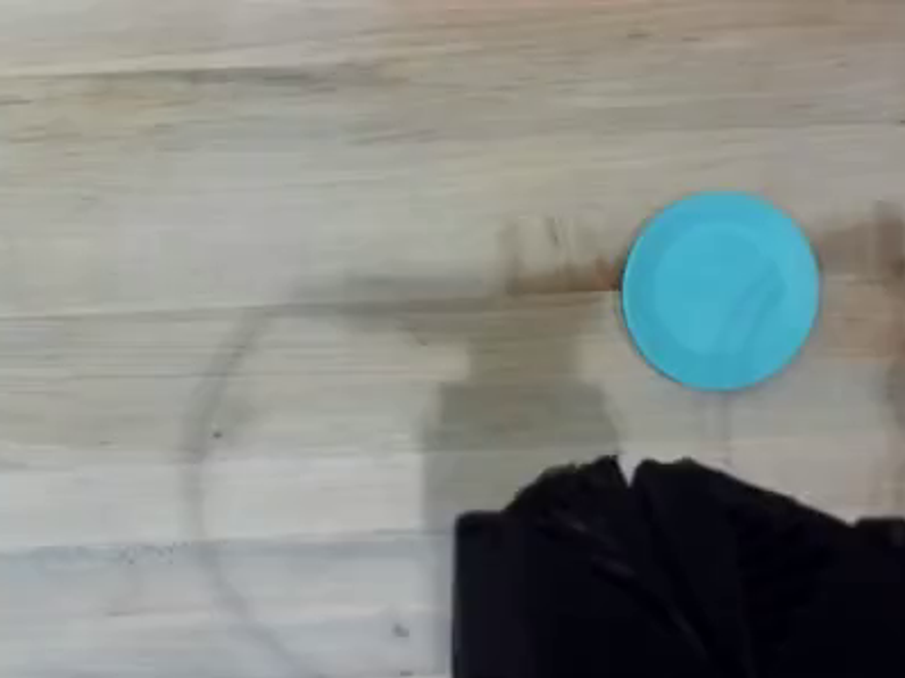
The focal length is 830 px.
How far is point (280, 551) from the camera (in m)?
0.500
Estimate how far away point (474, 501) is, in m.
0.499
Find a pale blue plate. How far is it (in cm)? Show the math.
Position in the image: (721, 276)
Opposite edges: (719, 194), (719, 390)
Span in the image = 390 - 194 = 196 px
Physical span ≈ 11.4 cm
Distance from the camera = focal length × physical span / span in the image = 830 × 11.4 / 196 = 48.3 cm
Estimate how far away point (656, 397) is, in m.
0.496
